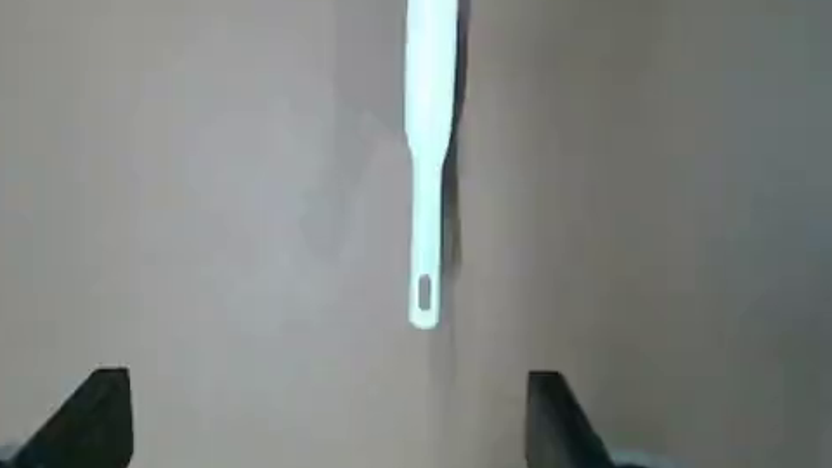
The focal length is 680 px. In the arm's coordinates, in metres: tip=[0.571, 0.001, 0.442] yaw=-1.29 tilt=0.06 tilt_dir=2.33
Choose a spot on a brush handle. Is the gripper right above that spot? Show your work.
Brush handle: pixel (425, 274)
Going straight down, the gripper lands at: (393, 144)
Gap right in the image ≈ 0.028 m
Gap up in the image ≈ -0.095 m
Image right, in the arm's axes = (cos(yaw), sin(yaw)) = (cos(-1.29), sin(-1.29)) = (0.277, -0.961)
Image up, in the arm's axes = (-sin(yaw), cos(yaw)) = (0.961, 0.277)
Move = gap right × image right + gap up × image up = 0.028 × (0.277, -0.961) + (-0.095) × (0.961, 0.277) = (-0.084, -0.053) m
Goal = tip + move = (0.571, 0.001) + (-0.084, -0.053) = (0.487, -0.052) m
Length of the move = √((-0.084)² + (-0.053)²) = 0.099 m
Lined up (within 0.02 m)? 0.099 ≥ 0.02, so no
